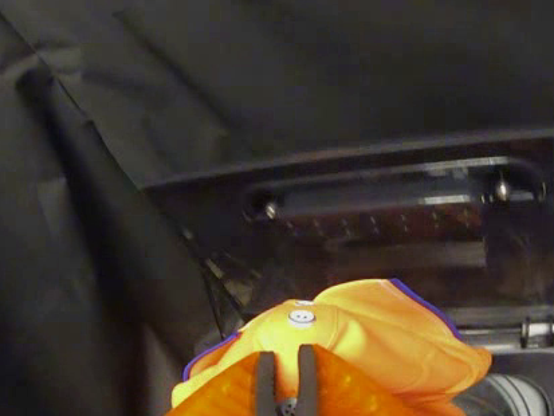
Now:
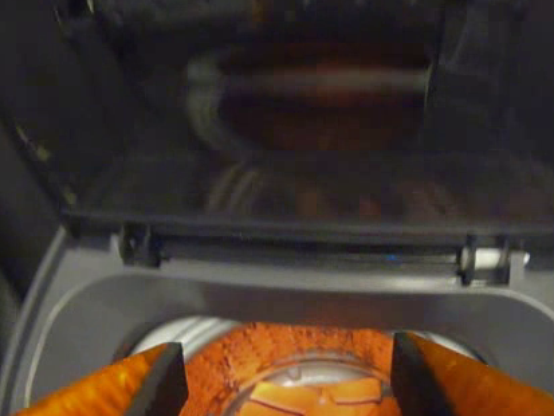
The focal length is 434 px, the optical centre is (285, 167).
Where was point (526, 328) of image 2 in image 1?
out of view
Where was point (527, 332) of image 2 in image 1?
out of view
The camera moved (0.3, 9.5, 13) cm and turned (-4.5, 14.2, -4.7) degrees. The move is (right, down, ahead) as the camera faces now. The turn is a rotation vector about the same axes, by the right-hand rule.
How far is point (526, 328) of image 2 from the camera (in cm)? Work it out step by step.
In image 1: out of view, so can't triangulate
Estimated depth ≈ 24.3 cm
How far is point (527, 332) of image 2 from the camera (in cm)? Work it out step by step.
In image 1: out of view, so can't triangulate
Estimated depth ≈ 24.1 cm
